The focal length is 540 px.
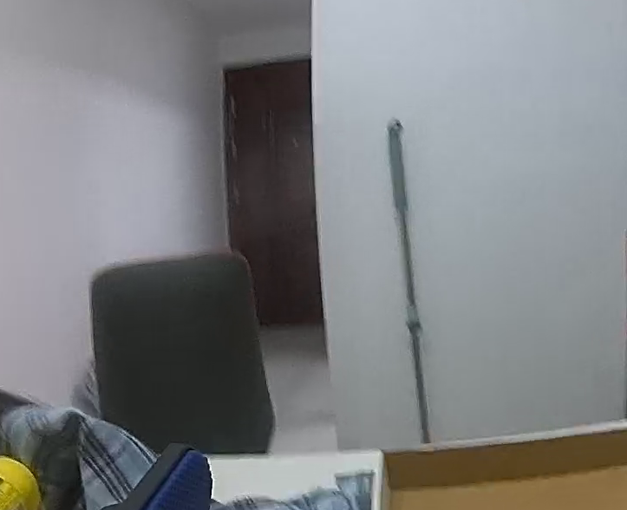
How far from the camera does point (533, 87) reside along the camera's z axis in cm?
133.4

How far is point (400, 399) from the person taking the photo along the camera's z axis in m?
1.48

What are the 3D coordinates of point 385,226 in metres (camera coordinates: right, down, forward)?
(0.196, -0.077, 1.450)

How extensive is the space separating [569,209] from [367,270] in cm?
58.9

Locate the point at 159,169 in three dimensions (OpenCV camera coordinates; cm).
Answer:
(-98.0, -53.3, 322.3)

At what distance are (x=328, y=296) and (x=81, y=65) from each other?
5.881 ft

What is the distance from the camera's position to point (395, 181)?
1.42 m

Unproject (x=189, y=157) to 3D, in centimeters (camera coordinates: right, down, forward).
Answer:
(-89.4, -68.5, 367.4)

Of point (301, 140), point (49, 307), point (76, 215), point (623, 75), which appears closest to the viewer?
point (623, 75)

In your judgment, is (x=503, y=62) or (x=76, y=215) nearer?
(x=503, y=62)

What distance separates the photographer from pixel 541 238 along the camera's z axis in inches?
53.81

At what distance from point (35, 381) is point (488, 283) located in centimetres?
178.2

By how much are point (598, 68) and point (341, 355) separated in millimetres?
1108

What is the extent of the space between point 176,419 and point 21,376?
1171mm

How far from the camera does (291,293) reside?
4.25m

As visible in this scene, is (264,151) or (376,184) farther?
(264,151)

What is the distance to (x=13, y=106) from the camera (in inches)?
73.17

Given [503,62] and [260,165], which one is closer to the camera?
[503,62]

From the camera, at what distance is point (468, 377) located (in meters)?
1.44

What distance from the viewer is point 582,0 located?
127.4 centimetres

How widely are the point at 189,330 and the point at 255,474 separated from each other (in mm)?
616

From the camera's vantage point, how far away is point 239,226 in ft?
14.18

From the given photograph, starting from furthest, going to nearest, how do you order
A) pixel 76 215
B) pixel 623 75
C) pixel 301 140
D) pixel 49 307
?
pixel 301 140 > pixel 76 215 > pixel 49 307 > pixel 623 75
